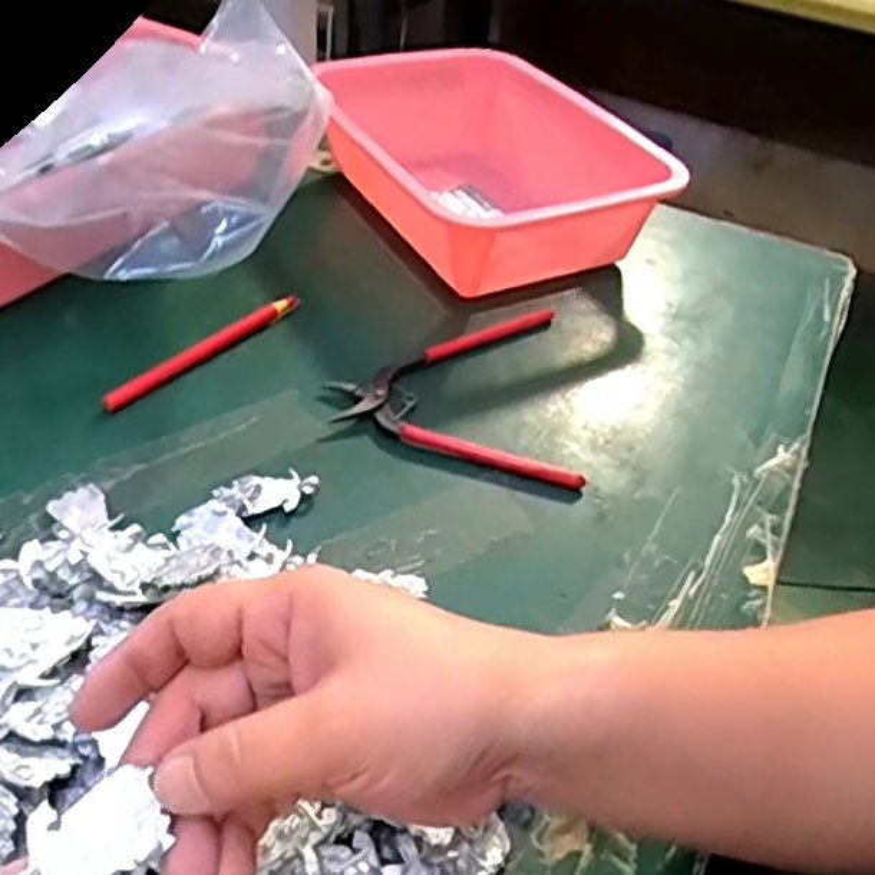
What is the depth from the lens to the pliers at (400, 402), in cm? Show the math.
Opposite edges: (324, 388), (585, 483)
Physical size across the line of sight ≈ 16.2 cm
Apparent size = √((585 - 324)² + (483 - 388)²) = 278 px
Focal length ≈ 860 px
Depth = focal length × physical size / apparent size = 860 × 16.2 / 278 = 50.1 cm
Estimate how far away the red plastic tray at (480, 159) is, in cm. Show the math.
Opposite edges: (342, 173), (690, 173)
Physical size across the line of sight ≈ 25.8 cm
Apparent size = 690 - 342 = 348 px
Depth = focal length × physical size / apparent size = 860 × 25.8 / 348 = 63.8 cm
